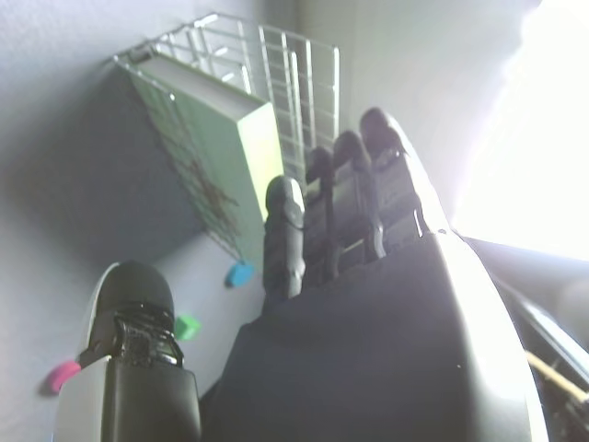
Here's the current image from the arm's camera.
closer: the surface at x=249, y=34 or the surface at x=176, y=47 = surface at x=176, y=47
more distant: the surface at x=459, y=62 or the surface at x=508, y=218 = surface at x=508, y=218
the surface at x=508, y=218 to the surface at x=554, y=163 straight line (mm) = 104
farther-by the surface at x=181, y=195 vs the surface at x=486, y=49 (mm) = 82
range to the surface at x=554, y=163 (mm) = 378
